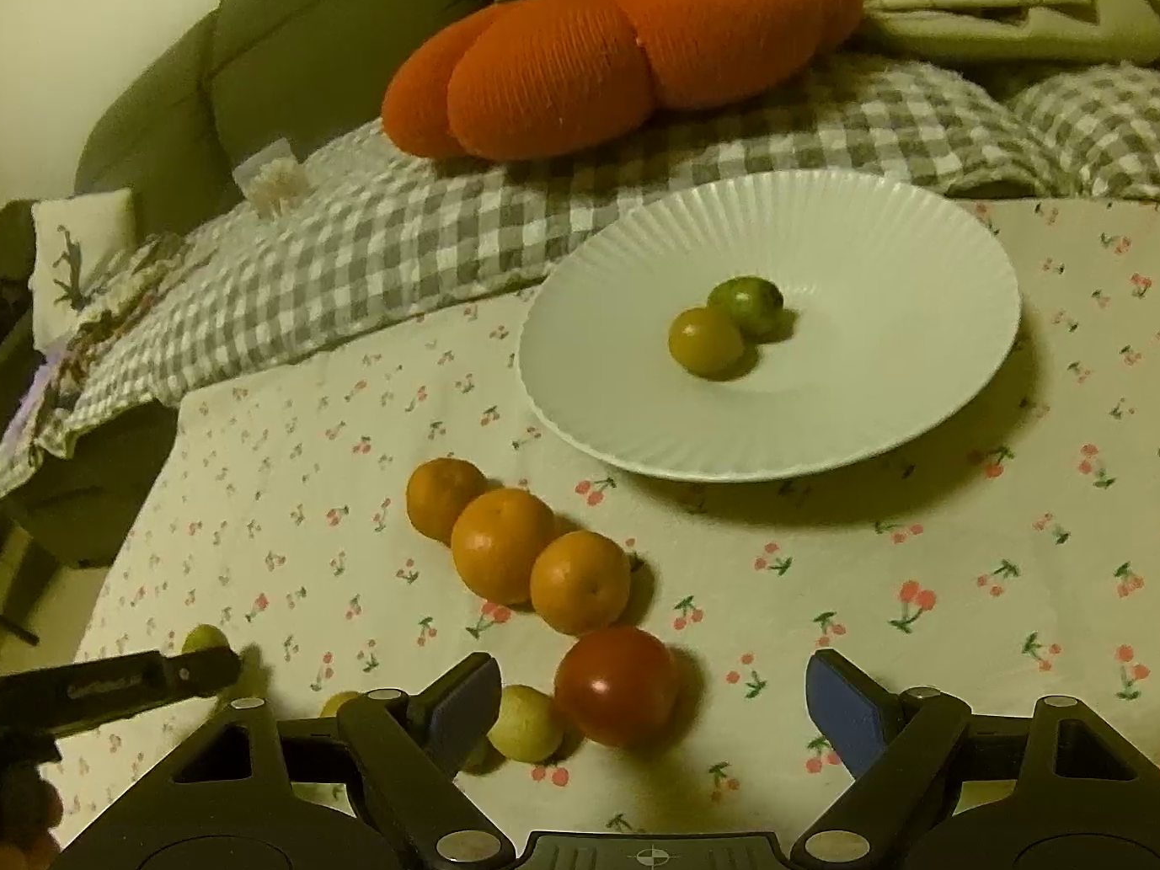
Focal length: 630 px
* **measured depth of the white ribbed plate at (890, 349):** 9 in
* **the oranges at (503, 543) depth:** 9 in
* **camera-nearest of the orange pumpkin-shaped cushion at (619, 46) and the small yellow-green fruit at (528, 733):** the small yellow-green fruit
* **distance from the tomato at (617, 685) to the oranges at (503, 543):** 3 in
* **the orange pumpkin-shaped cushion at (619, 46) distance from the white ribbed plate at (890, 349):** 9 in
